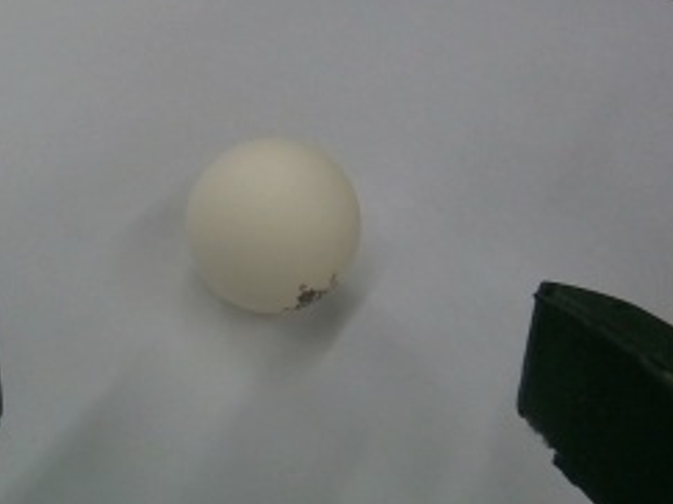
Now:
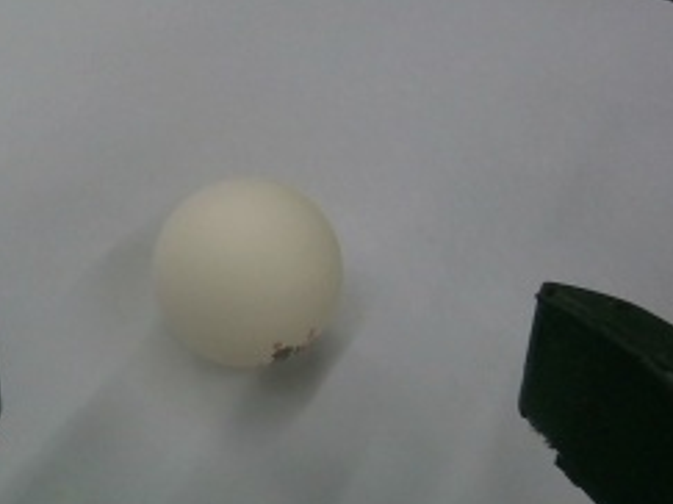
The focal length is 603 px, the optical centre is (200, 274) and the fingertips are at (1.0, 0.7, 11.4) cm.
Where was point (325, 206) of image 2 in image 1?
[345, 167]
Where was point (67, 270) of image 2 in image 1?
[98, 236]
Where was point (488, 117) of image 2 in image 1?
[491, 101]
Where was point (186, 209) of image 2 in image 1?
[217, 166]
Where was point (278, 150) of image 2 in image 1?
[294, 129]
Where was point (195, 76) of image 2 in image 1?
[211, 60]
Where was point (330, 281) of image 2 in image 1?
[351, 234]
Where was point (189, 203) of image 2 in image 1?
[220, 161]
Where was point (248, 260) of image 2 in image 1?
[277, 210]
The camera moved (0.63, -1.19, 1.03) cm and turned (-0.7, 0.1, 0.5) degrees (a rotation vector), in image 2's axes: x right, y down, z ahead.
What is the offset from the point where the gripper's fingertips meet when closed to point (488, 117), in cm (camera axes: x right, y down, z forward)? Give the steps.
In image 1: (491, 101)
Lens distortion: small
Corrected for the turn = (491, 101) rotated by (0.7, -0.1, -0.5) degrees = (489, 91)
Disparity in y = 91 - 117 = -26 px
Pixels from centre = 91 - 274 = -183 px
Depth = (focal length * move down - pixels from centre * move ahead) / disparity = (603 * (-1.19) - (-183) * 1.03) / (-26) = (-717.57 - (-188.49)) / (-26) = -529.08 / (-26) = 20.3 cm
Right of the camera = (x - centre x) * depth / focal length = (488 - 200) * 20.3 / 603 = 9.7 cm
Down from the camera = (y - centre y) * depth / focal length = (117 - 274) * 20.3 / 603 = -5.3 cm
From the fingertips = (right, down, depth) - fingertips = (9.7, -5.3, 20.3) - (1.0, 0.7, 11.4) = (8.7, -6.0, 8.9) cm
Between the fingers? no
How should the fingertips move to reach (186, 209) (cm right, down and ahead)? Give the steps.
In image 1: (217, 166)
Lens distortion: small
Corrected for the turn = (217, 166) rotated by (0.7, -0.1, -0.5) degrees = (215, 158)
Disparity in y = 158 - 209 = -51 px
Pixels from centre = 158 - 274 = -116 px
Depth = (focal length * move down - pixels from centre * move ahead) / disparity = (603 * (-1.19) - (-116) * 1.03) / (-51) = (-717.57 - (-119.48)) / (-51) = -598.09 / (-51) = 11.7 cm
Right of the camera = (x - centre x) * depth / focal length = (186 - 200) * 11.7 / 603 = -0.3 cm
Down from the camera = (y - centre y) * depth / focal length = (209 - 274) * 11.7 / 603 = -1.3 cm
From the fingertips = (right, down, depth) - fingertips = (-0.3, -1.3, 11.7) - (1.0, 0.7, 11.4) = (-1.3, -2.0, 0.3) cm
Between the fingers? no
